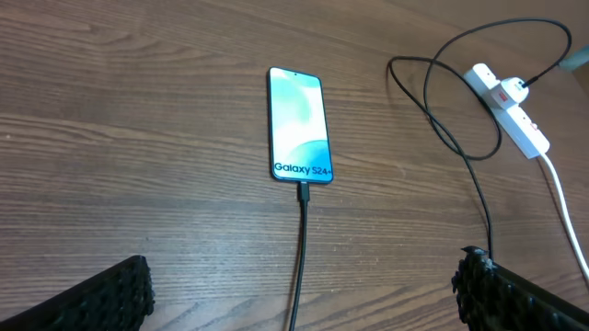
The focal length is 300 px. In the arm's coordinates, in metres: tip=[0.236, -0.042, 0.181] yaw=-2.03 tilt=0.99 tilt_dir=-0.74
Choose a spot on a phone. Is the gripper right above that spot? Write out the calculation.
Phone: pixel (299, 141)
Where the gripper would land: (202, 301)
Error right in the image ≈ 0.085 m
Error up in the image ≈ 0.177 m
Image right, in the arm's axes = (cos(yaw), sin(yaw)) = (cos(-2.03), sin(-2.03)) = (-0.443, -0.896)
Image up, in the arm's axes = (-sin(yaw), cos(yaw)) = (0.896, -0.443)
Move = error right × image right + error up × image up = 0.085 × (-0.443, -0.896) + 0.177 × (0.896, -0.443) = (0.121, -0.155) m
New position = tip + move = (0.236, -0.042) + (0.121, -0.155) = (0.357, -0.197) m
Distance to move = √(0.121² + (-0.155)²) = 0.197 m
Lined up (within 0.02 m)? 0.197 ≥ 0.02, so no
